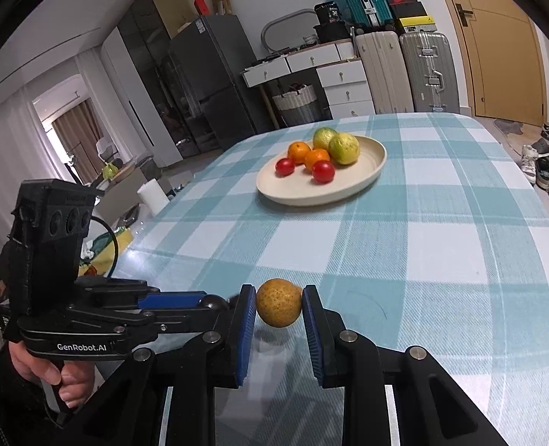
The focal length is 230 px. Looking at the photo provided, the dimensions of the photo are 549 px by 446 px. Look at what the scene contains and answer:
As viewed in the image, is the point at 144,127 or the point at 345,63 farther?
the point at 144,127

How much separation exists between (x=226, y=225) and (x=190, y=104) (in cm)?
288.1

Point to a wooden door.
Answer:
[505,47]

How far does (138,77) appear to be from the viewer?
2.49 metres

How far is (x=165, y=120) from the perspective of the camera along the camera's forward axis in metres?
2.93

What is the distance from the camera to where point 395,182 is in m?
0.30

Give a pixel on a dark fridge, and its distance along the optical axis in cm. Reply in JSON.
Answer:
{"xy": [214, 77], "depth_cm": 205.0}

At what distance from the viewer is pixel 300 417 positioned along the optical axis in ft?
0.42

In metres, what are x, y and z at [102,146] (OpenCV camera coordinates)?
(-3.262, -1.516, 3.360)

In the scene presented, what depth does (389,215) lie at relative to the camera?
0.26m

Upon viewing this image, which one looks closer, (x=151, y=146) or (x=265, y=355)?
(x=265, y=355)

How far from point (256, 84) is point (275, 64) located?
0.30 metres

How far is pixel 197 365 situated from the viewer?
59mm

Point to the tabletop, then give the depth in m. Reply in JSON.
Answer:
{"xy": [437, 247], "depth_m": 0.198}

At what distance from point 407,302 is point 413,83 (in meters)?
1.99

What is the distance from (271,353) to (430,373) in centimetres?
15.7

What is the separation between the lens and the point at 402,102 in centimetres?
155.1

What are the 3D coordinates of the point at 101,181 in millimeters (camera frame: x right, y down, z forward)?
(-1266, -328, 1336)

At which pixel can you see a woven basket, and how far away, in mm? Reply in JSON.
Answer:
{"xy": [297, 102], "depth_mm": 1931}

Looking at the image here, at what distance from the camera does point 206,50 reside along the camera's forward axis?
182.6cm

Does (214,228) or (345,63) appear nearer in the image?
(214,228)
